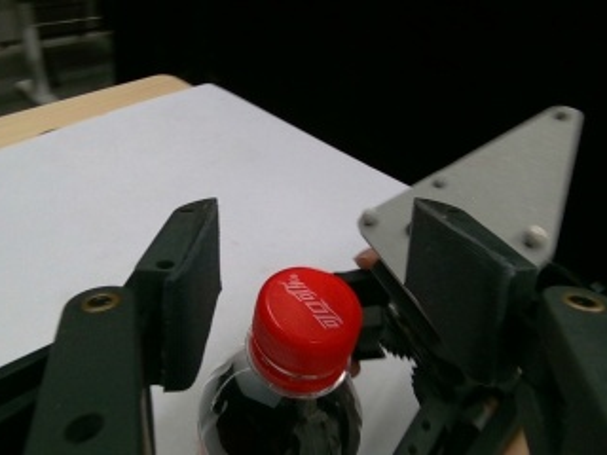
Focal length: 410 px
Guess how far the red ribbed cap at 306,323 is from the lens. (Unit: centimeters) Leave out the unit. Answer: 13.1
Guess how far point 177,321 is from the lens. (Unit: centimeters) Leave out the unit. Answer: 7.8
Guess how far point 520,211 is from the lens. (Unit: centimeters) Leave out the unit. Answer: 14.8
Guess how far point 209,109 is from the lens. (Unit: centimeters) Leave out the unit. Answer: 58.8
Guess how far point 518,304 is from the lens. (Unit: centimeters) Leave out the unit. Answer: 7.9
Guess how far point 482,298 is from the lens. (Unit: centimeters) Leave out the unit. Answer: 8.4
